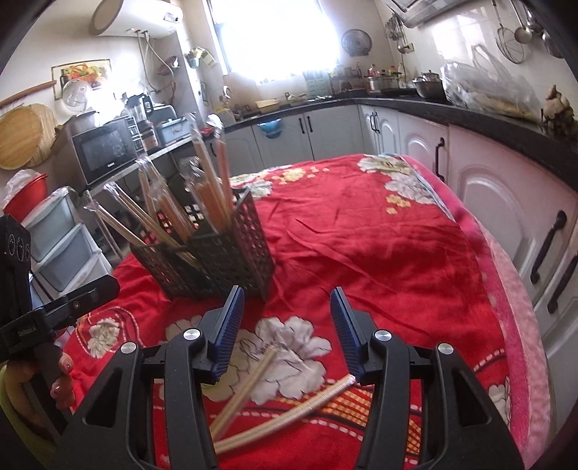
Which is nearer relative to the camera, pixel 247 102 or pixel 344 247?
pixel 344 247

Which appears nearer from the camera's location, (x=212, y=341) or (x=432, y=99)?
(x=212, y=341)

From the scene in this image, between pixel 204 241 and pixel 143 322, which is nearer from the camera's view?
pixel 204 241

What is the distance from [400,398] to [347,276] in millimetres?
214

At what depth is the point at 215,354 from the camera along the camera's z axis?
7.2cm

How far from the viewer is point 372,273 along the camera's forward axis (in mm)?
249

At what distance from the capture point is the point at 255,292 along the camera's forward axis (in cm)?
26.7

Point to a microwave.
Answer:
(104,151)

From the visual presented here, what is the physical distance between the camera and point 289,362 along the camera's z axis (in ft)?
0.623

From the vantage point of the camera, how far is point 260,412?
5.88 inches

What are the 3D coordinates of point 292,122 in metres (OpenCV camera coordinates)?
(0.039, -0.865, 1.501)

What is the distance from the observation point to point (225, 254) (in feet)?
0.765

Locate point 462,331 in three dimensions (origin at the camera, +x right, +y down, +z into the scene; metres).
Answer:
(0.168, 0.089, 0.149)

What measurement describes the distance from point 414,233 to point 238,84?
2254 millimetres

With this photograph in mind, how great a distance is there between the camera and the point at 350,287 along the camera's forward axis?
244 mm

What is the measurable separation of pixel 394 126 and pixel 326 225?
739 millimetres

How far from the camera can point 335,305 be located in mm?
106

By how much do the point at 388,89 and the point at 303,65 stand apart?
1.239 m
